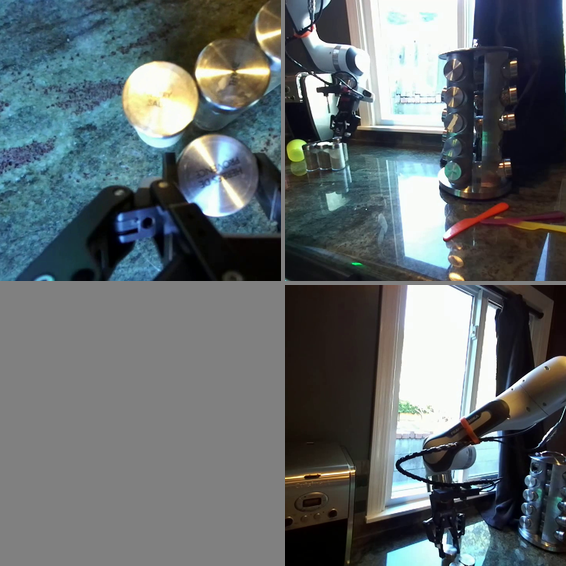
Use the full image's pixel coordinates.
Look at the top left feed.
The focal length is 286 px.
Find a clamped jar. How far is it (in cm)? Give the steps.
Pixel: (217, 177)
Edge pixels: (184, 148), (251, 200)
Span in the image = √((251 - 184)² + (200 - 148)²) = 85 px
Real span ≈ 4.2 cm
Distance from the camera = focal length · real span / span in the image = 286 · 4.2 / 85 = 14.1 cm
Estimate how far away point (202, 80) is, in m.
0.166
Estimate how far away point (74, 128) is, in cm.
25.5
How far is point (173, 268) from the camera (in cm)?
8.3
